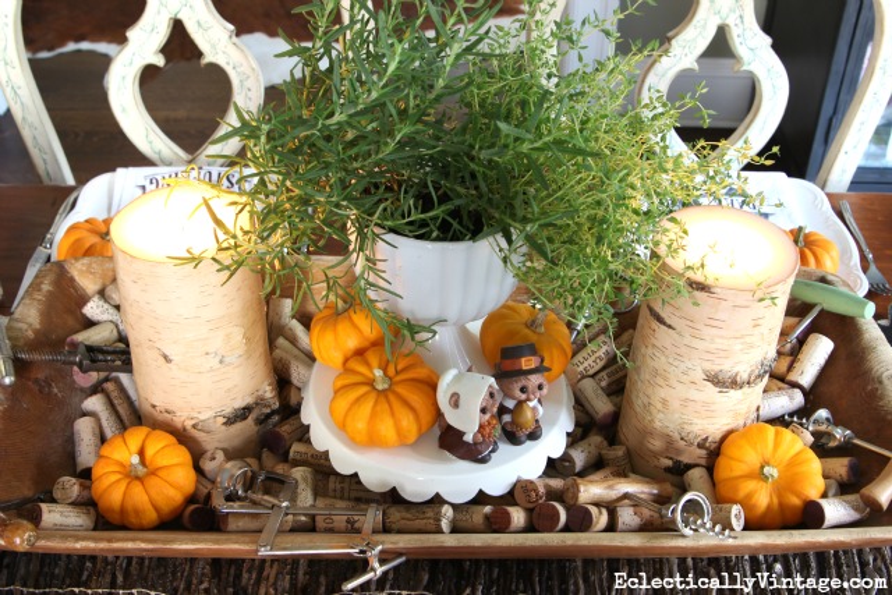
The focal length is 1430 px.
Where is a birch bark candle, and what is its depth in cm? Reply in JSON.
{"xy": [193, 321], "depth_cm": 99.8}
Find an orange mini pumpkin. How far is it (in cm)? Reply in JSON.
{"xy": [767, 475], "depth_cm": 99.2}
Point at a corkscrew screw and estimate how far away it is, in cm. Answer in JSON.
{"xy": [82, 358], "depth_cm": 104.9}
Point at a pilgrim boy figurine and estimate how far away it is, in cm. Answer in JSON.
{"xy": [521, 392], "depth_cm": 98.2}
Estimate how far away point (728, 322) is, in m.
0.97
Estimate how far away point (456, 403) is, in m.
0.96
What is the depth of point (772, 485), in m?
0.99
